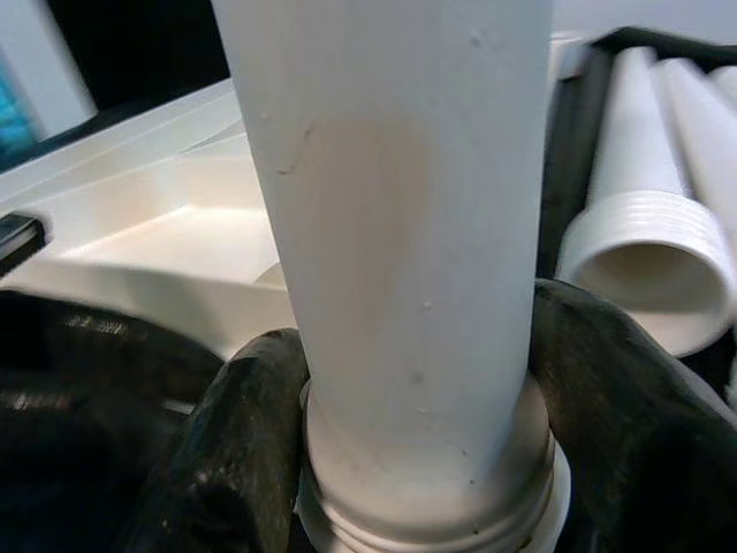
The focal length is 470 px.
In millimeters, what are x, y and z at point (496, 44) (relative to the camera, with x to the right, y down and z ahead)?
(14, -24, 51)

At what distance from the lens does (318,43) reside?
0.161 ft

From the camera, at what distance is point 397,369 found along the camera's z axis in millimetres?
61

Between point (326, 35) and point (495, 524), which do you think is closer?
point (326, 35)

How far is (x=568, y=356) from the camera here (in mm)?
69

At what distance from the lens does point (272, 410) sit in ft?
0.223

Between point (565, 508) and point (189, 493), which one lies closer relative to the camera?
point (189, 493)

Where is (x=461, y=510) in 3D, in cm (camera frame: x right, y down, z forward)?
(1.4, 3.6, 6.9)

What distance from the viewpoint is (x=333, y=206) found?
0.179ft

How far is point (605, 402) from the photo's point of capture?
0.060 metres

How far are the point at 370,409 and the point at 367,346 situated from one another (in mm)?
10

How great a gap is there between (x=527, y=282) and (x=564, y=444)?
0.98 inches

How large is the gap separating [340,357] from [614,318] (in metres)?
0.040

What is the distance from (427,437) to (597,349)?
0.087 ft

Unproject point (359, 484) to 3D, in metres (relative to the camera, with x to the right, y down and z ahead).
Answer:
(-0.001, 0.032, 0.070)

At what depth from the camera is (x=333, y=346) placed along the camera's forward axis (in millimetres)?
63

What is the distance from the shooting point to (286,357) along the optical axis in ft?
0.253

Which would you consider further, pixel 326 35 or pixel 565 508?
pixel 565 508

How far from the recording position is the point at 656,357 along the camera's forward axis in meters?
0.061
